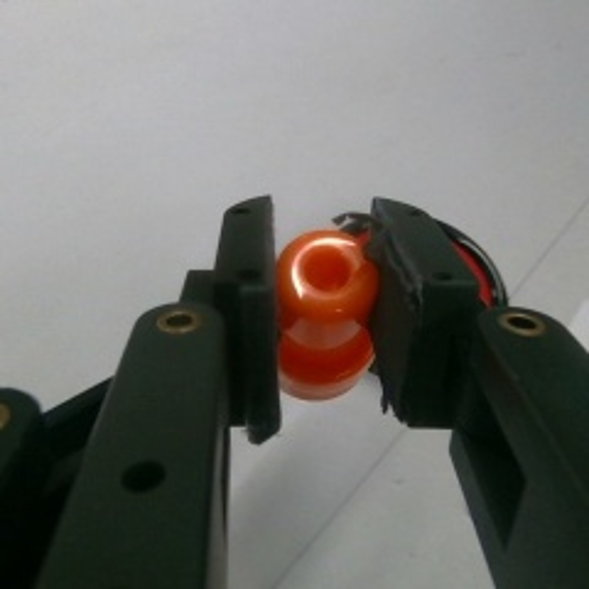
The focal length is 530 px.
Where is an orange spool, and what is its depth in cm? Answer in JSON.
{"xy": [325, 273], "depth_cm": 10.7}
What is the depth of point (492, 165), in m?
0.252
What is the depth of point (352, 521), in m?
0.151
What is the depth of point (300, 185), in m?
0.228
